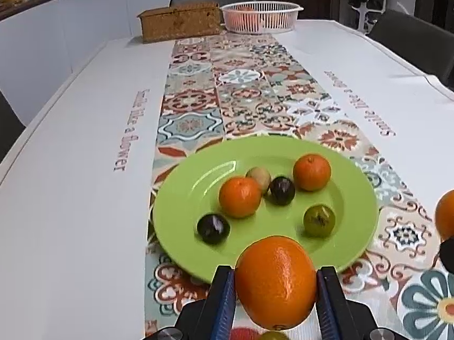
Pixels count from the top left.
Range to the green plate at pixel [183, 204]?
32.1 cm
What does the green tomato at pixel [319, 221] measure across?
2.9 cm
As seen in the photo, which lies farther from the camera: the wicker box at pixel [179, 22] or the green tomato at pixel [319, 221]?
the wicker box
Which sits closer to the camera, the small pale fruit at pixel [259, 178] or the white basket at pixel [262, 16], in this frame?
the small pale fruit
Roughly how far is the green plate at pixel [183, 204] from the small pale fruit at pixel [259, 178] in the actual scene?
8.1 cm
